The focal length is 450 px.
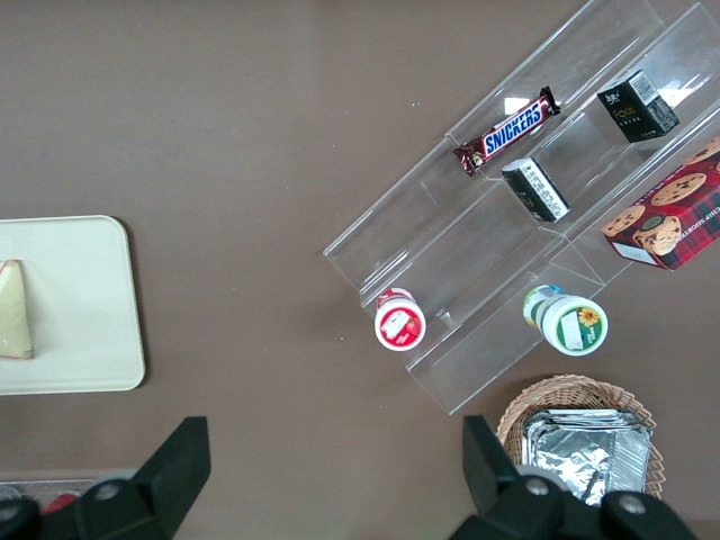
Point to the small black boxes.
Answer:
(637, 106)

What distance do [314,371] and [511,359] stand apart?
27.1 centimetres

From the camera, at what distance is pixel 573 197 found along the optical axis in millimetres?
585

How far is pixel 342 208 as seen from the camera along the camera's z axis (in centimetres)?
60.2

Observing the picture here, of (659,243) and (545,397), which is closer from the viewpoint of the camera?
(659,243)

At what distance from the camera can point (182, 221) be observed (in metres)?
0.608

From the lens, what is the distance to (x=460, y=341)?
575 millimetres

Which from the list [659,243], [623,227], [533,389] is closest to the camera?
[659,243]

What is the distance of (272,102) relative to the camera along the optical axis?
22.79 inches

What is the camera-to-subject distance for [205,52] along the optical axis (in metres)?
0.570

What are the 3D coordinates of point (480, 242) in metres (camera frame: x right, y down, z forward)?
(0.156, -0.033, 0.611)

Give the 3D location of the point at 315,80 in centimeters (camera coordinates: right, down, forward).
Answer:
(-6.6, -23.9, 57.5)

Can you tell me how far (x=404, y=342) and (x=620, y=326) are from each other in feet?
1.179

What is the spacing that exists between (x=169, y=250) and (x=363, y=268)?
0.880 feet

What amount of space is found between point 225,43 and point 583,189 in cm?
49.5

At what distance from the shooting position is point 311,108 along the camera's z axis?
58.0cm

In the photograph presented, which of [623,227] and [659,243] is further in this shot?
[623,227]

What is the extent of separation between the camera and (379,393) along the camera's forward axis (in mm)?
644
